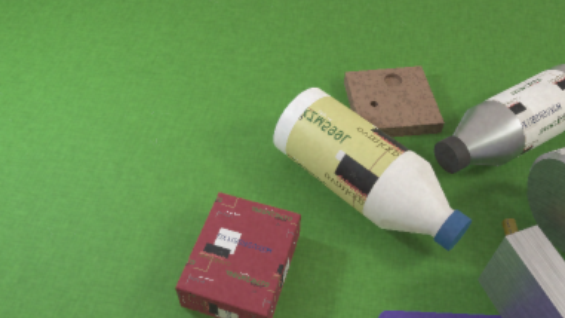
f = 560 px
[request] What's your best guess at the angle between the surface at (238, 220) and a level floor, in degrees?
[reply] 0 degrees
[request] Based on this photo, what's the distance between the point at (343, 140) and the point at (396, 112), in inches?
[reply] 4.3 inches
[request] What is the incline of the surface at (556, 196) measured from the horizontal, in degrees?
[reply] 90 degrees
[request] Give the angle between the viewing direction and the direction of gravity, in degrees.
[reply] 38 degrees
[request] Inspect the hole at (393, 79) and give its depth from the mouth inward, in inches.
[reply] 0.2 inches
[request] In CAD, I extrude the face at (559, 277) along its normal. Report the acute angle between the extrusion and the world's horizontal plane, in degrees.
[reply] 90 degrees
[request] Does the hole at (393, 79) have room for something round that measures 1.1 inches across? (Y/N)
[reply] N
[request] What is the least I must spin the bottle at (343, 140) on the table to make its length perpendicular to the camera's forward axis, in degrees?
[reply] 44 degrees
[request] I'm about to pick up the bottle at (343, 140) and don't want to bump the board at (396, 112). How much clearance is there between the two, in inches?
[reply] 0.5 inches
